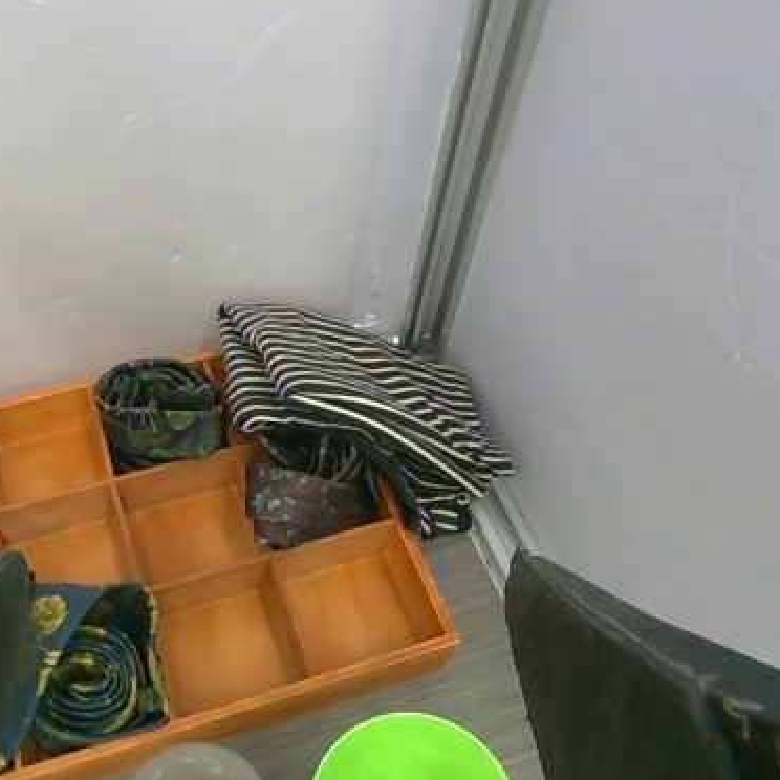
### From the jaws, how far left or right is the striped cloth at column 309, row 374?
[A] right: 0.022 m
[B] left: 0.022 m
A

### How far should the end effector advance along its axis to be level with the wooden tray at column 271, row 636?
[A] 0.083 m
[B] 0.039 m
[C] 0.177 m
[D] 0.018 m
C

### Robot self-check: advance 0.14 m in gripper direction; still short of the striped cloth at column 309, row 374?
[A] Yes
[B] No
A

